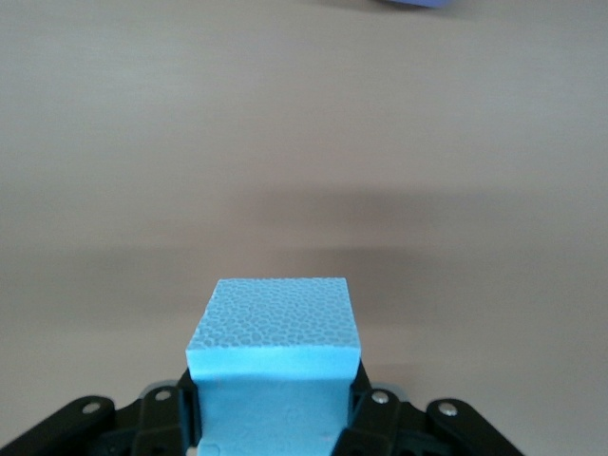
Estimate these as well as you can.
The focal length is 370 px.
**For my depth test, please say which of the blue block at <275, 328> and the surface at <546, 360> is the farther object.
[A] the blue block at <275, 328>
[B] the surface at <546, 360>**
B

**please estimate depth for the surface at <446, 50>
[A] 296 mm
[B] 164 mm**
A

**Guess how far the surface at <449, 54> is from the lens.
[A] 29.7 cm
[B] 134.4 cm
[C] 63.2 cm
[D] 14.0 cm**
A

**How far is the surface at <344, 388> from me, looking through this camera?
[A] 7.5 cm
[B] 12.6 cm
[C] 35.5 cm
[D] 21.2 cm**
B

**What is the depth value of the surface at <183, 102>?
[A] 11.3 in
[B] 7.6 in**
A

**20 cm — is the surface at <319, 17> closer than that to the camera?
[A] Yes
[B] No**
B

